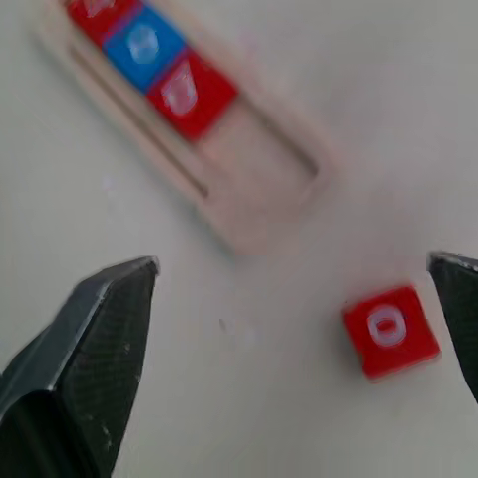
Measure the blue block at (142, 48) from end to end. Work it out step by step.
Real span ≈ 3.2 cm
Opposite edges: (121, 72), (166, 23)
Span in pixels = √((166 - 121)² + (72 - 23)²) = 67 px
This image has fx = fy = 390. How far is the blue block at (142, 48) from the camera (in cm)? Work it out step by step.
Distance = focal length · real span / span in pixels = 390 · 3.2 / 67 = 18.6 cm
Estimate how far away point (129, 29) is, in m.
0.186
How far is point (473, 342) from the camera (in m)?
0.082
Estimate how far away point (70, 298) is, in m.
0.071
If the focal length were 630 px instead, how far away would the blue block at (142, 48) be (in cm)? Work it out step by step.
Distance = focal length · real span / span in pixels = 630 · 3.2 / 67 = 30.1 cm
